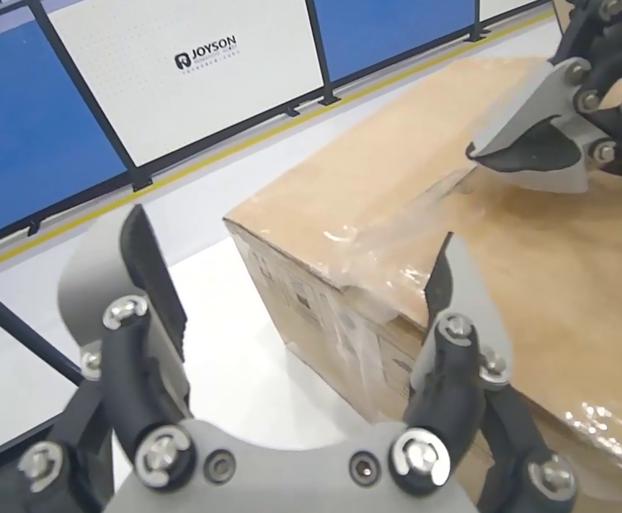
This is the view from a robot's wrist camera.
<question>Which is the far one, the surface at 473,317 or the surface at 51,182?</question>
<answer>The more distant is the surface at 51,182.</answer>
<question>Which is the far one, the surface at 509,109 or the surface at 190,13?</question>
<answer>The more distant is the surface at 190,13.</answer>
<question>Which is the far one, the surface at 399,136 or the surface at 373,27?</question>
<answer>The more distant is the surface at 373,27.</answer>
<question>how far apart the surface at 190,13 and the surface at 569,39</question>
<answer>My estimate is 227.4 cm.</answer>
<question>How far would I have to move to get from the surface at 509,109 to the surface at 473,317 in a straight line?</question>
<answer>About 10.7 cm apart.</answer>
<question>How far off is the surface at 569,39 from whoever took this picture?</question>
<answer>About 13.0 cm from the camera.</answer>
